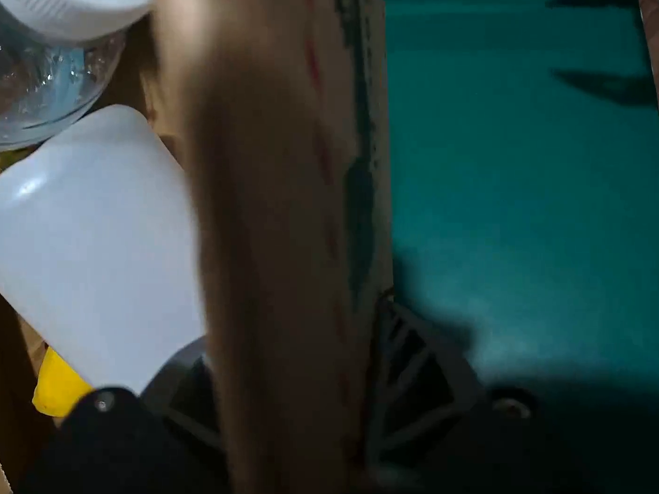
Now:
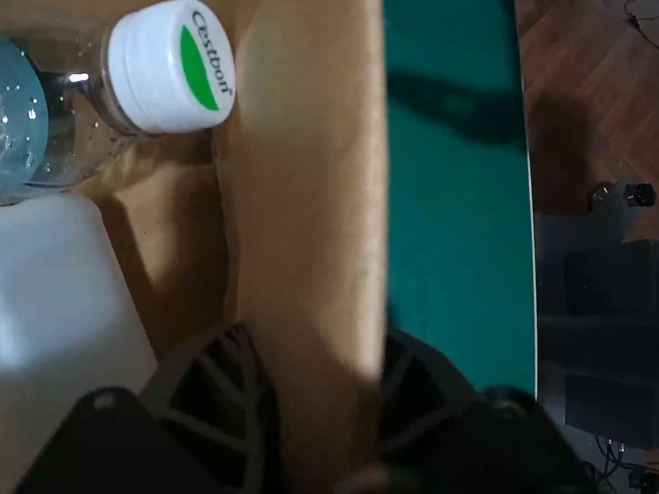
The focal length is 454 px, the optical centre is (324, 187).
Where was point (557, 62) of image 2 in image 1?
out of view
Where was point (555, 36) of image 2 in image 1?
out of view
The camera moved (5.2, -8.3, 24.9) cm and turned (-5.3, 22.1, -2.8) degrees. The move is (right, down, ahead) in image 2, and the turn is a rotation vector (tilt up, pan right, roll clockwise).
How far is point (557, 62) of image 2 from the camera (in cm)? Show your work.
Same point in image 1: out of view, so can't triangulate
Estimated depth ~ 122.6 cm
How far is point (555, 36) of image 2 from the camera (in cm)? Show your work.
Same point in image 1: out of view, so can't triangulate
Estimated depth ~ 125.2 cm
